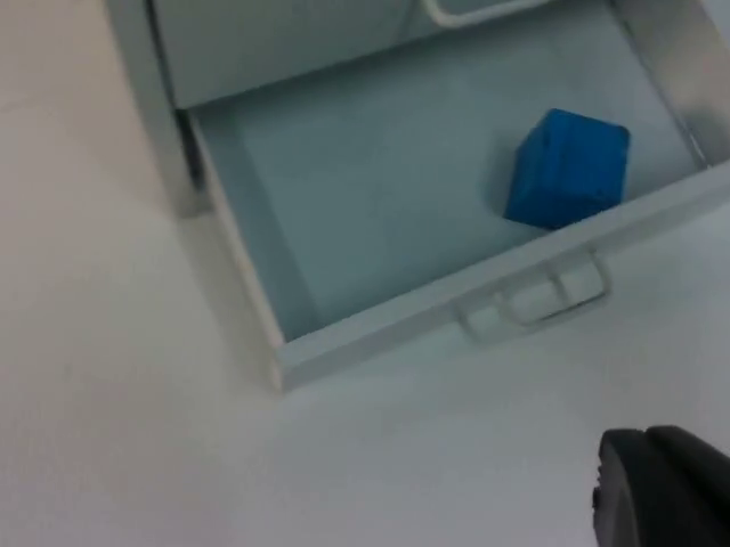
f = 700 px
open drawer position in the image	x=376, y=331
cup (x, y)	not in frame
